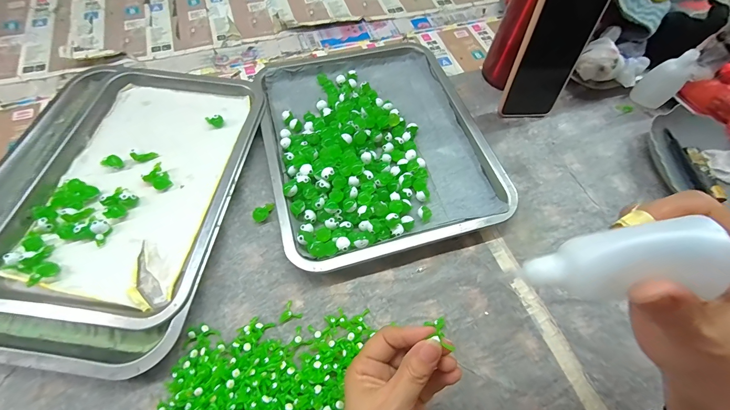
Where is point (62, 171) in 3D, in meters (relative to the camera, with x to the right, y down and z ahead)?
(-0.349, -0.039, 0.363)

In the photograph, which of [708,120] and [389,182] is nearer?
[389,182]

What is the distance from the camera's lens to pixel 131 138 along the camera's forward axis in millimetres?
384

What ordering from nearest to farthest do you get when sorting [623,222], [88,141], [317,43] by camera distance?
1. [623,222]
2. [88,141]
3. [317,43]

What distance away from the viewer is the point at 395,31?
52.2 centimetres

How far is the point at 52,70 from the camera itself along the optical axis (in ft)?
1.44

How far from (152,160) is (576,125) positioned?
0.55 metres

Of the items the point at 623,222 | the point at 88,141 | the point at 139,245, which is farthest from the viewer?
the point at 88,141

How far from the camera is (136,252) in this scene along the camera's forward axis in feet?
1.05

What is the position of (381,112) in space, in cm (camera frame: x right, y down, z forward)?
(2.1, -11.9, 40.5)

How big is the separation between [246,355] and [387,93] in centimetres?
36.8

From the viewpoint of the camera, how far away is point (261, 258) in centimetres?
32.9

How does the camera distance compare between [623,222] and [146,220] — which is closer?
[623,222]

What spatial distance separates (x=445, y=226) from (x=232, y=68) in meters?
0.38

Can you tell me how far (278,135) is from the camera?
39.0cm

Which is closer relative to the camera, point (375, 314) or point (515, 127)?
point (375, 314)

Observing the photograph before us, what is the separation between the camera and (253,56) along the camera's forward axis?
0.47 metres

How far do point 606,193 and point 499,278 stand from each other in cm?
18.8

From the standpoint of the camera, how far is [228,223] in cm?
34.5

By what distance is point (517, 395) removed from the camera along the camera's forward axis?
0.908 ft

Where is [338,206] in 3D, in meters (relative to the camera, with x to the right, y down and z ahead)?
(-0.029, 0.001, 0.342)

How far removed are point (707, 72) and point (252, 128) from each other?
65.3 cm

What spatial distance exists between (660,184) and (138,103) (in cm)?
66.9
